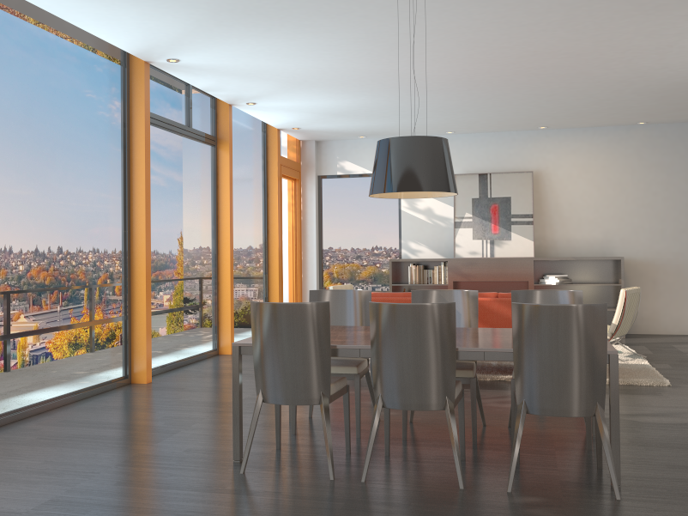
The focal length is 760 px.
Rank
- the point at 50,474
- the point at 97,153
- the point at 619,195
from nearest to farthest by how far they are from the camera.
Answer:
the point at 50,474, the point at 97,153, the point at 619,195

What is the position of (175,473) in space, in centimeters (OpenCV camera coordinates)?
(-95, 122, 430)

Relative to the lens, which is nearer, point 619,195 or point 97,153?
point 97,153

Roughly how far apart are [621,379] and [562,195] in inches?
203

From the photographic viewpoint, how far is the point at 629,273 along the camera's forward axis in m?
11.7

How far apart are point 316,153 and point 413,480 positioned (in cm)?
911

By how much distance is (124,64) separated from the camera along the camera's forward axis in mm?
7323

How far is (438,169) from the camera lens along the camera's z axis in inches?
183

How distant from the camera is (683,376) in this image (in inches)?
301

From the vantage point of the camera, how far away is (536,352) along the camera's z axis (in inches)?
156

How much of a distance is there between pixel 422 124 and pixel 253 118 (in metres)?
2.50

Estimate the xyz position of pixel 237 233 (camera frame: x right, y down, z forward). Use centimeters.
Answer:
(-145, -34, 1028)

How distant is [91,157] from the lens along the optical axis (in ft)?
22.2

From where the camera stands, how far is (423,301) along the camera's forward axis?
18.2ft

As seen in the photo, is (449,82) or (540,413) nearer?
(540,413)

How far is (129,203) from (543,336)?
186 inches

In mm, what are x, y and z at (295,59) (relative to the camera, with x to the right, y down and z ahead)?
(-475, -1942, 7403)

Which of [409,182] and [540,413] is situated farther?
[409,182]

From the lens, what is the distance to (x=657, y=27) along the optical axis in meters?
6.59

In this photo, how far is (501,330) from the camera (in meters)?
5.11

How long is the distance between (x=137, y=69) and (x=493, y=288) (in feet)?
20.8

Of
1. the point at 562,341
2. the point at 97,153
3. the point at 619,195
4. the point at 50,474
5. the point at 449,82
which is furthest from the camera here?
the point at 619,195

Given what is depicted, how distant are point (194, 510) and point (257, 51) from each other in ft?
15.2
